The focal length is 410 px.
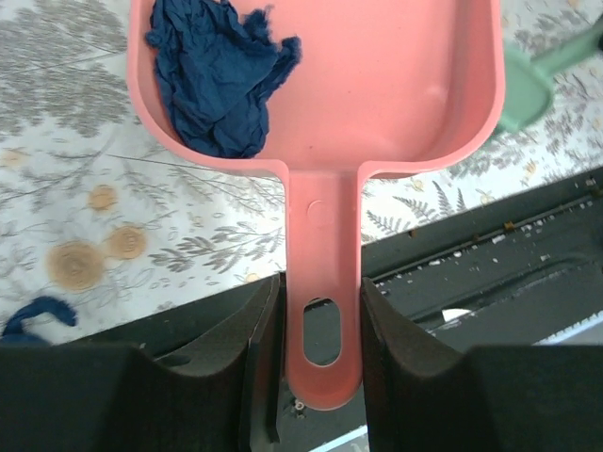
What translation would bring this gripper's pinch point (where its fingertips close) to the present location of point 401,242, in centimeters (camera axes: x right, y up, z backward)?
(8.6, 0.5, -22.5)

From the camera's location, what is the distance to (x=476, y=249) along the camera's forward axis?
1.267ft

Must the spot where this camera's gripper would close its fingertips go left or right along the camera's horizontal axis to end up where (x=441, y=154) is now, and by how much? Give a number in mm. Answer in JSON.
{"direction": "right", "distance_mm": 46}

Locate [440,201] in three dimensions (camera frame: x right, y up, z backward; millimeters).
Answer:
(133, 23, -379)

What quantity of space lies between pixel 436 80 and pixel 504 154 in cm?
25.6

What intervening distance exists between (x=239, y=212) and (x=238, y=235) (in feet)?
0.07

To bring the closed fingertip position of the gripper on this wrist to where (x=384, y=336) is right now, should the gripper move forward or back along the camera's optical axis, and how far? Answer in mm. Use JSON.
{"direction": "back", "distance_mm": 63}

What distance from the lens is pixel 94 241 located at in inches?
12.80

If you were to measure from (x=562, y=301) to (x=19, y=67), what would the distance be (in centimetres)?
52.7

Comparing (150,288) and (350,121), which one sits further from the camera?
(150,288)

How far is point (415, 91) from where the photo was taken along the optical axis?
0.18 m

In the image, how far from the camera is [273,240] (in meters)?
0.35

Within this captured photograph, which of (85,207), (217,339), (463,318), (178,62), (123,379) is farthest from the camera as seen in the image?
(463,318)

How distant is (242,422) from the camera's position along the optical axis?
2.52 inches

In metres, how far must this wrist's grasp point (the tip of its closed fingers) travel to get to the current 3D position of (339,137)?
0.07

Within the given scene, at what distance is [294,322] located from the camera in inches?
5.40

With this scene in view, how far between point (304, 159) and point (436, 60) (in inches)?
2.94

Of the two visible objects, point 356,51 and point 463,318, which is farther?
point 463,318

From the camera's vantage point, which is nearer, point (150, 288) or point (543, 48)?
point (150, 288)

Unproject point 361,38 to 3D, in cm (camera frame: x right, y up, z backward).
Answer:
(2.6, 8.3, -17.6)

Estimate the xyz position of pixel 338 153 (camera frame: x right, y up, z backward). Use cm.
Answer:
(1.6, 3.2, -17.6)

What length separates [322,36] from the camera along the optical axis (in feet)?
0.57

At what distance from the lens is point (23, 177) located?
31.6 cm

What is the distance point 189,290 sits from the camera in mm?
339

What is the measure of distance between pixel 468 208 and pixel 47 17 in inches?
15.20

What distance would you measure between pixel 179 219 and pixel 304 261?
220 millimetres

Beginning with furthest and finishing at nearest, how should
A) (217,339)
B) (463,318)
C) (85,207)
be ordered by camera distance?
(463,318)
(85,207)
(217,339)
